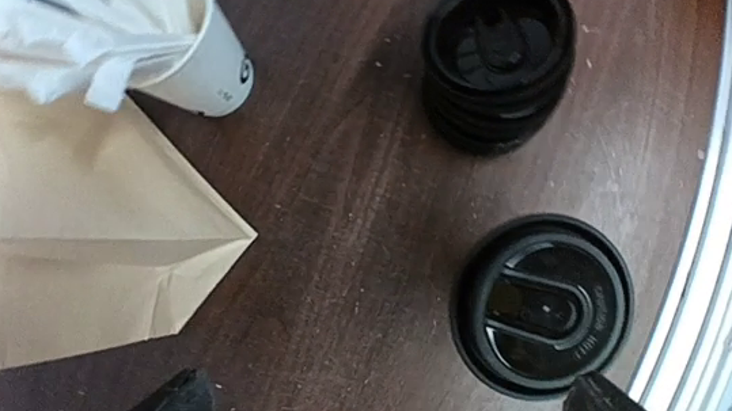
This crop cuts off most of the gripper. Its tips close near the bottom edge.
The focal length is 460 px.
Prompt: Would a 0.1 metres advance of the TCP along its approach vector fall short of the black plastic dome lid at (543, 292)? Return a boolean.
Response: False

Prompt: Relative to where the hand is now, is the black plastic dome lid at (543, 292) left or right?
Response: right

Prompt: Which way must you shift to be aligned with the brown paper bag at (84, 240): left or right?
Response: left

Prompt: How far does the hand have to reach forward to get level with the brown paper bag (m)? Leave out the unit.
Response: 0.064

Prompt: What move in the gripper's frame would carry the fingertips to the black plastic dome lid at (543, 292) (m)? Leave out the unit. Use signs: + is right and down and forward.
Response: [0.067, 0.039, 0.084]

